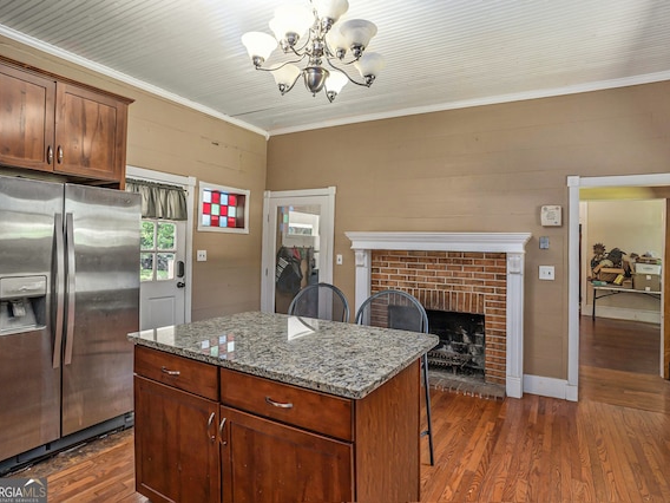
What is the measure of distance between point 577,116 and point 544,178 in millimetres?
603

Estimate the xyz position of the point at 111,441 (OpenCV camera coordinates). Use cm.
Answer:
(-155, 132, 279)

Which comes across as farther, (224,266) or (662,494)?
(224,266)

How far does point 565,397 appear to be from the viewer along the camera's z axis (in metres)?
3.44

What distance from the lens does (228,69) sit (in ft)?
11.1

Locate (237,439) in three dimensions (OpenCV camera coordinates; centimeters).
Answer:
(-38, 74, 156)

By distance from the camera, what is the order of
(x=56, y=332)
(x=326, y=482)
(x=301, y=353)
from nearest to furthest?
(x=326, y=482) → (x=301, y=353) → (x=56, y=332)

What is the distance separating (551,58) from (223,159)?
340 centimetres

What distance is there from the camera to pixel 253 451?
4.95 ft

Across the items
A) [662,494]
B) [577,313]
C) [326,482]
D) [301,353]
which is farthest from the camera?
[577,313]

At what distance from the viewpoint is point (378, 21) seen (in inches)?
102

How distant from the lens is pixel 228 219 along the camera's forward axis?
4698mm

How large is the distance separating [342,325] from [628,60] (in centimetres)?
300

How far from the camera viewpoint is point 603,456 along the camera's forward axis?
98.1 inches

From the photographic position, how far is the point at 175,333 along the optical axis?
6.65 feet

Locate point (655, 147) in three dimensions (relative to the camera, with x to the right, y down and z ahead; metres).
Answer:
(2.66, -0.87, 3.14)

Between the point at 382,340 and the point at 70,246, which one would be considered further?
the point at 70,246

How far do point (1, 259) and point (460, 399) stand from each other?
351 centimetres

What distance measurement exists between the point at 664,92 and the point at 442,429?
327cm

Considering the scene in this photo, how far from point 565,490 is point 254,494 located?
5.79 feet

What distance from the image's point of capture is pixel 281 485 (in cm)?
144

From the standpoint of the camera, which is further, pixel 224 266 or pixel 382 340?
pixel 224 266

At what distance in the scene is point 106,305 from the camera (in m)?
2.79
